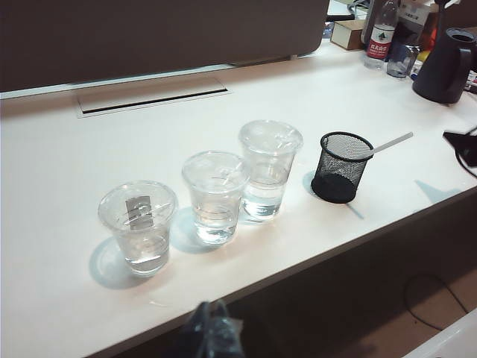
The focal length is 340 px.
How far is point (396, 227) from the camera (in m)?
0.608
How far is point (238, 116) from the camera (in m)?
0.839
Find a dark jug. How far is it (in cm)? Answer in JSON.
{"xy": [441, 80], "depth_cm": 96.5}
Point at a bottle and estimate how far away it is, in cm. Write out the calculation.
Position in the image: (386, 20)
Opposite edges: (373, 31), (392, 37)
Span in pixels = √((392 − 373)² + (37 − 31)²) = 20 px
True span ≈ 6.3 cm
Depth = focal length × true span / span in pixels = 340 × 6.3 / 20 = 107.1 cm
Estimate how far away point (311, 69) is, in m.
1.115
